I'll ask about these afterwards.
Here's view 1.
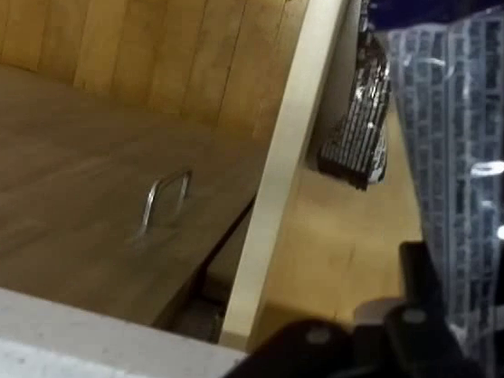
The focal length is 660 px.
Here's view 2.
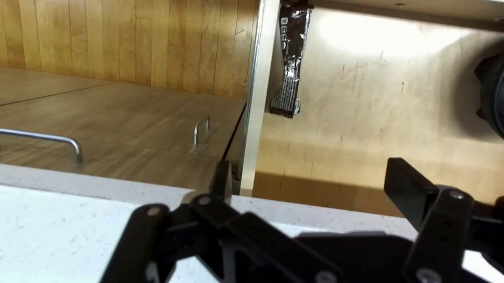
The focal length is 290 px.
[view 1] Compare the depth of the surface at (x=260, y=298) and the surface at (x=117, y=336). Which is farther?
surface at (x=260, y=298)
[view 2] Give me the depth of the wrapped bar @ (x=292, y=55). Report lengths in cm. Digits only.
31.6
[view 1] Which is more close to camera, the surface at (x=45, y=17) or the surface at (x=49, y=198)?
surface at (x=49, y=198)
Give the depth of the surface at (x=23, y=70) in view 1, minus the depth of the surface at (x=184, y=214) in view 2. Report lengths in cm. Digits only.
102.3
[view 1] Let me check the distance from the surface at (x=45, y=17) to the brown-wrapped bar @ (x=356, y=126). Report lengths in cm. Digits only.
90.5
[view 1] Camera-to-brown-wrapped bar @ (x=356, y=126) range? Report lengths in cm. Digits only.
33.4
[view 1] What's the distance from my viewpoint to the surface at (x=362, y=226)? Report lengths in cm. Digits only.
36.6
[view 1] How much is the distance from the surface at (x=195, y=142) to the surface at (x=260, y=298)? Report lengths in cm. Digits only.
55.3
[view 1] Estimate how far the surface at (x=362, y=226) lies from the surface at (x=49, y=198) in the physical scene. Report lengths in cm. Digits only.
24.3
